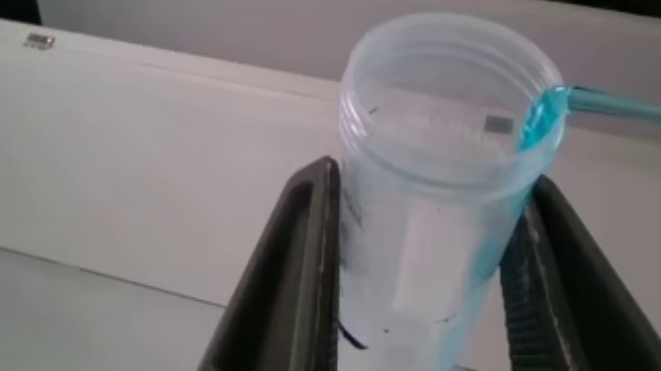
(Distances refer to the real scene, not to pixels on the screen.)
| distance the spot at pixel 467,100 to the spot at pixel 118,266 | 44 in |
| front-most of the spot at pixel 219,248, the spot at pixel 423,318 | The spot at pixel 423,318 |
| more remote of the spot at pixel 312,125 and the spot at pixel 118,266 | The spot at pixel 118,266 |
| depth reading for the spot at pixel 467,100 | 4 in |
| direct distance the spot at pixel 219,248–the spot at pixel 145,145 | 8 in |
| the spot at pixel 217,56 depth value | 47 in |
